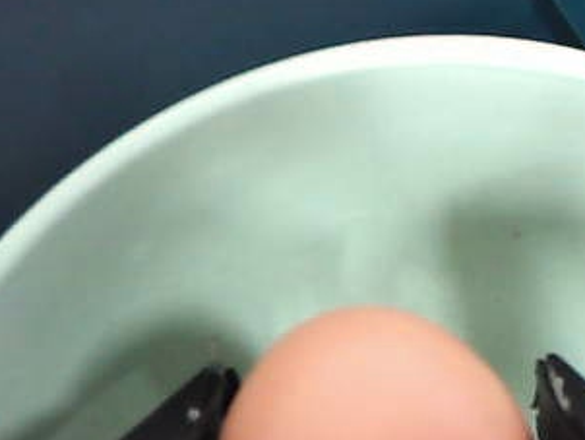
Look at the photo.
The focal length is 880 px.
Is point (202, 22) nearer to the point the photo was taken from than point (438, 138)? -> nope
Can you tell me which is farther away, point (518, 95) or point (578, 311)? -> point (578, 311)
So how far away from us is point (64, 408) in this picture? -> 12.0 cm
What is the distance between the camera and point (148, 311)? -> 12.4 cm
